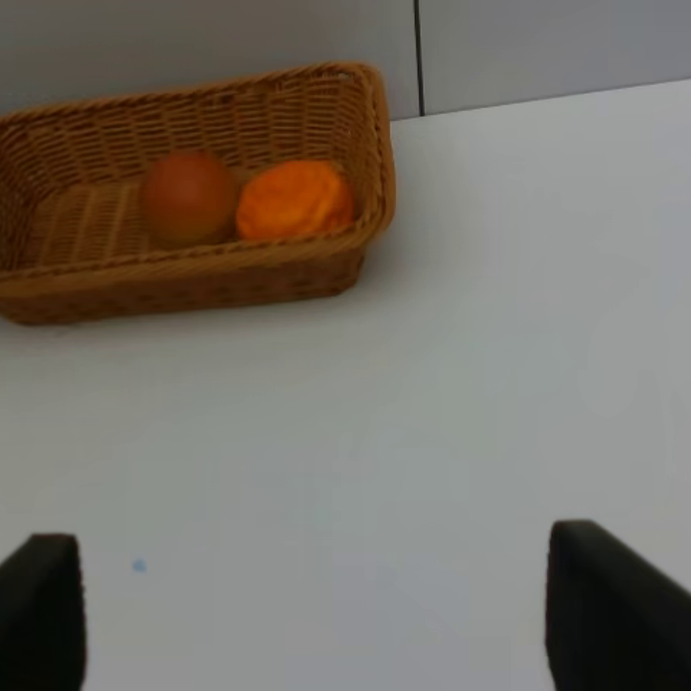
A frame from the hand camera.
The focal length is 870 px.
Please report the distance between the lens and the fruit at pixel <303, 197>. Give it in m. 0.515 metres
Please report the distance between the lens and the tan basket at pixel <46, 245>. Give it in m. 0.620 metres
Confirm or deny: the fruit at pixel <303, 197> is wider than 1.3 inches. yes
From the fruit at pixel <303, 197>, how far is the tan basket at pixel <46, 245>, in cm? 20.9 centimetres
